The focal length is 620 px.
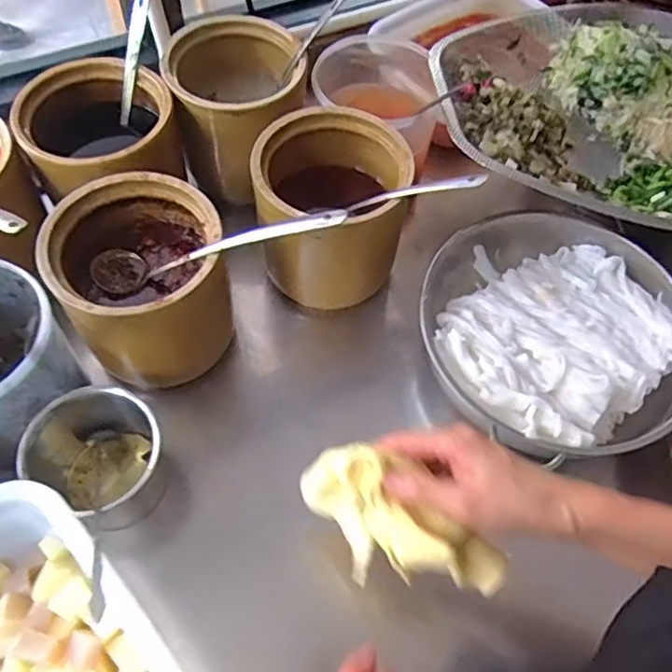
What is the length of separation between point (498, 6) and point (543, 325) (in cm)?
58.4

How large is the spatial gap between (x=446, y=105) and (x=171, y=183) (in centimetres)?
30.0

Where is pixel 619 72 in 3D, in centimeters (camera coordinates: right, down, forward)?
(35.6, -33.1, 77.4)

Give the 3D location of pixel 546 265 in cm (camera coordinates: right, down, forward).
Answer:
(23.6, -7.9, 69.1)

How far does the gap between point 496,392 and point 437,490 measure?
0.203 m

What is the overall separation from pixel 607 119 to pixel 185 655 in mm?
797

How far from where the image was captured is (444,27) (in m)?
0.931

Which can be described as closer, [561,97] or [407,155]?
[407,155]

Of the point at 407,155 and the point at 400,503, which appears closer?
the point at 400,503

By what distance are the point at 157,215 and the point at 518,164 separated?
1.233 ft

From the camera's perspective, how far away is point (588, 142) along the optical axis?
76.9 cm

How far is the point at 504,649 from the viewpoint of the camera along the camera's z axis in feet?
2.350

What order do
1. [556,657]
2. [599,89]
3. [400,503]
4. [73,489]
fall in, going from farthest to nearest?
1. [599,89]
2. [556,657]
3. [73,489]
4. [400,503]

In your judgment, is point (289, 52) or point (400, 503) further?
point (289, 52)

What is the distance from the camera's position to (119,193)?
593mm

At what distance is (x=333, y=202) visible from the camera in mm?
743

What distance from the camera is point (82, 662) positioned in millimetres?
485

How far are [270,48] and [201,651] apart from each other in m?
0.672

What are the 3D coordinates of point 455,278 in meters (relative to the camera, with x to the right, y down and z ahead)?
(0.148, -0.071, 0.767)

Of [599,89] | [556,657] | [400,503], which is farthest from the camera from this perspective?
[599,89]

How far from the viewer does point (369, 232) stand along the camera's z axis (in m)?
0.645

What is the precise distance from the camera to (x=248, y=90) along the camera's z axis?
2.541 feet

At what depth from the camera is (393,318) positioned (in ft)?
3.184
